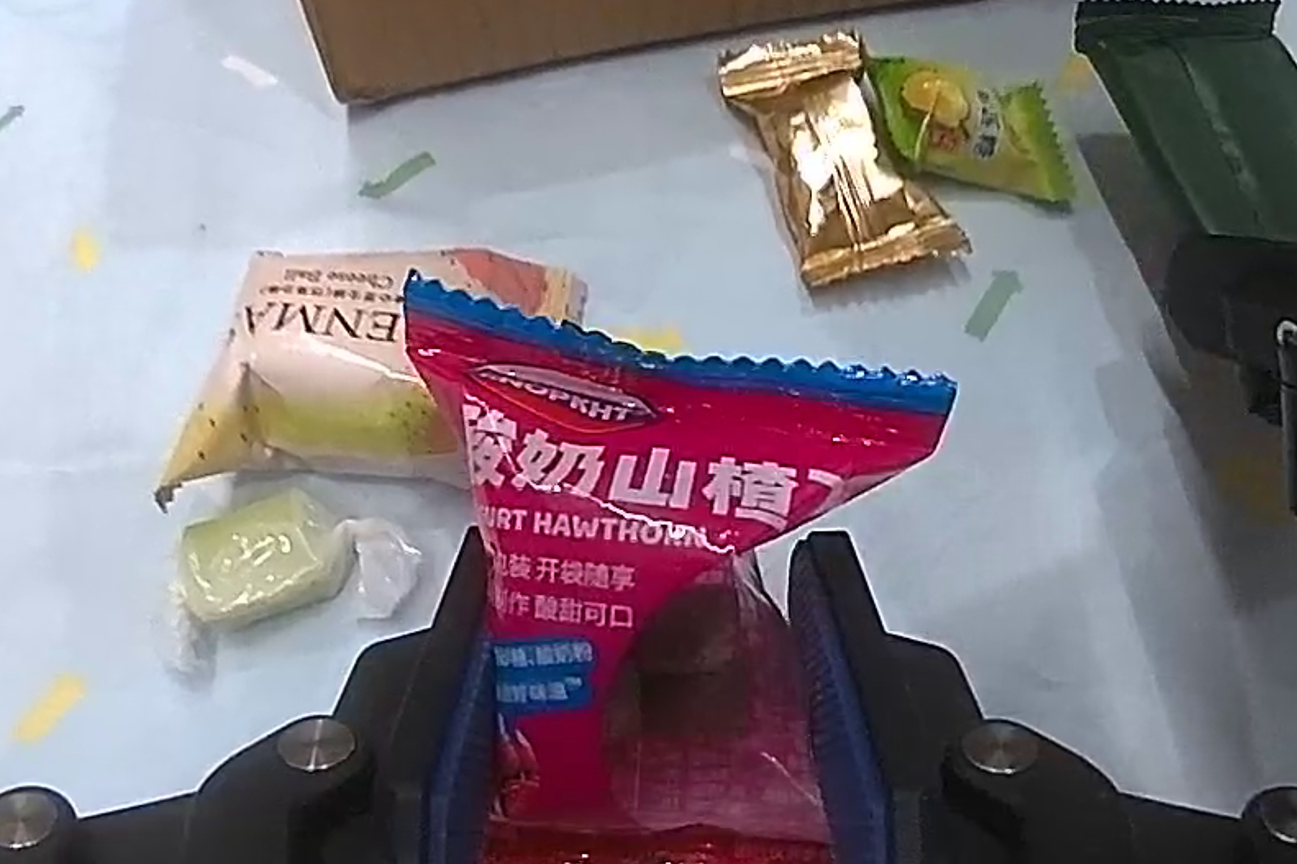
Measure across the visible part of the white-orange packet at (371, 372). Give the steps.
Physical span ≈ 3.3 cm
Edges: (370, 254), (373, 475)
Apparent span = sqrt((373 - 370)^2 + (475 - 254)^2) = 221 px
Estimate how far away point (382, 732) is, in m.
0.078
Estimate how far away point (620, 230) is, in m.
0.181
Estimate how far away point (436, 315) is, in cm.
9.8
